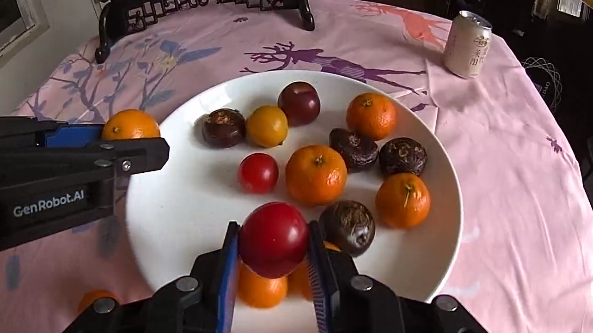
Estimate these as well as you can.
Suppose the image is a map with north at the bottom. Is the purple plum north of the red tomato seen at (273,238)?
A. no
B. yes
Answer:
A
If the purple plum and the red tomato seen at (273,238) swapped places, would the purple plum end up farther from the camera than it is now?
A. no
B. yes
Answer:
A
